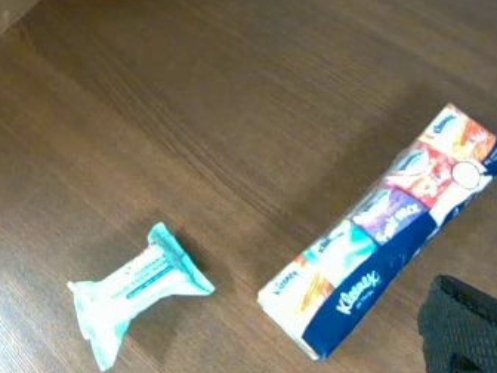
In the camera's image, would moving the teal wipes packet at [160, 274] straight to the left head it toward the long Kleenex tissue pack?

No

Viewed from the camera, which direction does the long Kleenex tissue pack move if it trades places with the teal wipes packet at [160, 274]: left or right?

Left

